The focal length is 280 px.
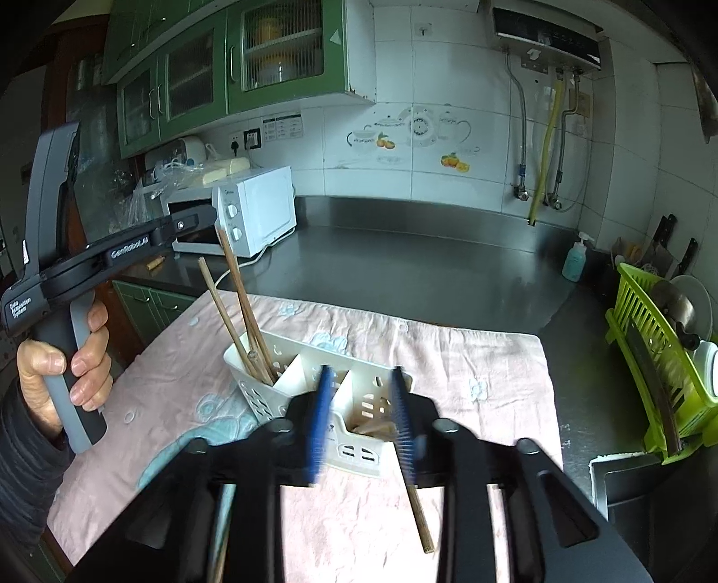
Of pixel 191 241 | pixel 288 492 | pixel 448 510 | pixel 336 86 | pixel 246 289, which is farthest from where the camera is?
pixel 191 241

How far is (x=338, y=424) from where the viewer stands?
230 mm

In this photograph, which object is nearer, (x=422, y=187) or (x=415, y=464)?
(x=415, y=464)

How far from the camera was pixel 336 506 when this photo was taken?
0.257 metres

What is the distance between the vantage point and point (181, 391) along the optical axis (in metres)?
0.387

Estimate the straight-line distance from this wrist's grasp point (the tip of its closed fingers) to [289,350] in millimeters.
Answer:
187

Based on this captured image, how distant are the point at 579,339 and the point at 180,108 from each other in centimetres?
134.3

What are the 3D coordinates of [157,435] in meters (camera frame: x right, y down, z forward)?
(-0.311, 0.203, 0.310)

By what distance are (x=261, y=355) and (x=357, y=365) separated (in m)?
0.115

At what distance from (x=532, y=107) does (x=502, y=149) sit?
0.657 feet

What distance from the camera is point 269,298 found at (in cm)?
61.1

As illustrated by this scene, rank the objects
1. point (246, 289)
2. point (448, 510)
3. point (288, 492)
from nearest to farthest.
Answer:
point (448, 510)
point (288, 492)
point (246, 289)

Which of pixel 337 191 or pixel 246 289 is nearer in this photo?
pixel 246 289

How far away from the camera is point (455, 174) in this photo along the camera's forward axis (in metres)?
0.824

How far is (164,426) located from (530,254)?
111.9 cm

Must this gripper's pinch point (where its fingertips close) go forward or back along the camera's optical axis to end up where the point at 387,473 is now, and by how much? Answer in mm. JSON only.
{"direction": "forward", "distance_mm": 163}

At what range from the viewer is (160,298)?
0.803m

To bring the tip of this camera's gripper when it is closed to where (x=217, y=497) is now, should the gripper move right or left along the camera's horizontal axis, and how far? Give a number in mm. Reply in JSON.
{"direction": "left", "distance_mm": 38}

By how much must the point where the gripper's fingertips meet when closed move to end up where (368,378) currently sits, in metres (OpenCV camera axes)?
(0.010, 0.036, 0.141)

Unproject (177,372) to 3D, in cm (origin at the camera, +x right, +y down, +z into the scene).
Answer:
(-33.3, 12.4, 42.0)

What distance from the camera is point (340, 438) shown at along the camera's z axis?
9.76 inches

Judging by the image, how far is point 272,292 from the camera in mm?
653

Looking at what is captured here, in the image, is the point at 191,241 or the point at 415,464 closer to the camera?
the point at 415,464

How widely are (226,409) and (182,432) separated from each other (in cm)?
8.5

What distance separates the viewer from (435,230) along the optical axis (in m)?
0.939

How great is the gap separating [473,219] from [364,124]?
1.657ft

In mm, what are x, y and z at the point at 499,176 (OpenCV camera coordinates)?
(481, -436, 776)
